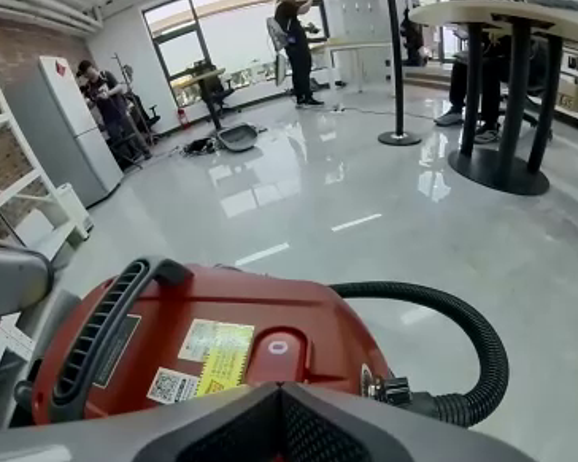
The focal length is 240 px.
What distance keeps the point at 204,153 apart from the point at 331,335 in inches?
94.69

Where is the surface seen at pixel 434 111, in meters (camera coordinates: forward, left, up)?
(1.998, -1.330, 1.151)

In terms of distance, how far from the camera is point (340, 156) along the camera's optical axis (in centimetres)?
141.6

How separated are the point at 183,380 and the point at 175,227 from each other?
3.871 feet

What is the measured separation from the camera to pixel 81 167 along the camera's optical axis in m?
1.824

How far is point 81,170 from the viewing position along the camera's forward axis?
6.014ft

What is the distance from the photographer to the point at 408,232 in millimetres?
771

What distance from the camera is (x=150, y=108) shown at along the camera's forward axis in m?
3.976

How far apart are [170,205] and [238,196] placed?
19.64 inches

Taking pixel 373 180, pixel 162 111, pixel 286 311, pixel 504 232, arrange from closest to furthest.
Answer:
1. pixel 286 311
2. pixel 504 232
3. pixel 373 180
4. pixel 162 111

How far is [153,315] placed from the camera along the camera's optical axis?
154 millimetres

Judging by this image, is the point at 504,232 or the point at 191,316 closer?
the point at 191,316

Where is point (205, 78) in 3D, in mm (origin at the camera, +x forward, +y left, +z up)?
(2454, 902, 1720)

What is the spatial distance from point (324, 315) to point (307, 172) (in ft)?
4.085

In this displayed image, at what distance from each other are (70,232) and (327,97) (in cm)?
354.8

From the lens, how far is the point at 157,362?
12.5 cm

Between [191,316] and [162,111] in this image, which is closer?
[191,316]

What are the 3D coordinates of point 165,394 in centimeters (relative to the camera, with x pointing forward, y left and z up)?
(11.3, 7.5, -9.5)

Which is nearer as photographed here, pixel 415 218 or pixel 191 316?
pixel 191 316

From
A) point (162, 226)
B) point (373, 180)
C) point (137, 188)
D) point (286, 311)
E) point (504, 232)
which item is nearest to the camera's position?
point (286, 311)

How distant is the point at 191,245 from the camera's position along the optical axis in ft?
3.274

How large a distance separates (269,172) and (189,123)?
3.876m

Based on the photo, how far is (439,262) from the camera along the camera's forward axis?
0.639 metres
